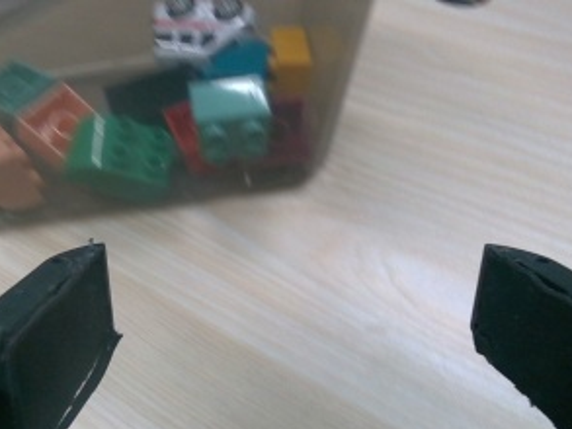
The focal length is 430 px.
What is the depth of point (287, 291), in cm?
19.3
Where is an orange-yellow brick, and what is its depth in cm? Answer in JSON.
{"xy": [291, 63], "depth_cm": 22.9}
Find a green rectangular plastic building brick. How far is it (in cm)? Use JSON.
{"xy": [104, 166], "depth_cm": 19.0}
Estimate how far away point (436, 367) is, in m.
0.172
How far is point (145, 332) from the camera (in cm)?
18.4
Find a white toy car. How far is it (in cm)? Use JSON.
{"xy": [196, 24], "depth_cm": 23.5}
